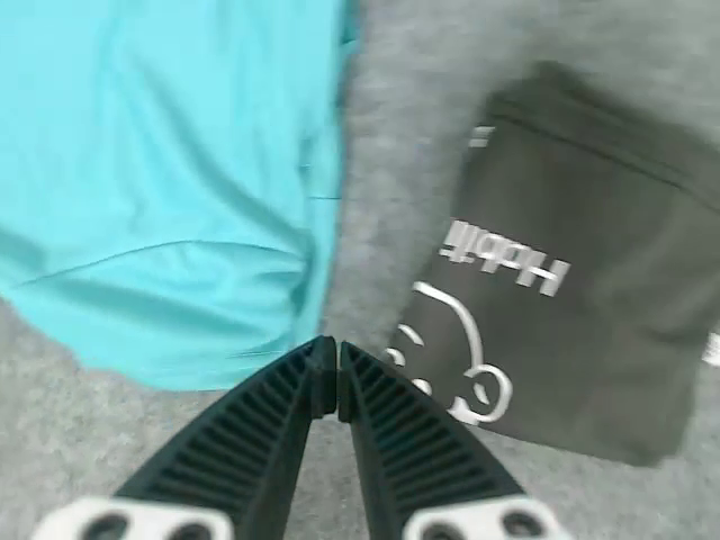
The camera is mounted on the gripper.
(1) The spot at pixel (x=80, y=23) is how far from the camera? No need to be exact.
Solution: 9 in
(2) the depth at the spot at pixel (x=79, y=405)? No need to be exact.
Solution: 10 in
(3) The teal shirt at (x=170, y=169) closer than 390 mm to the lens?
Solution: yep
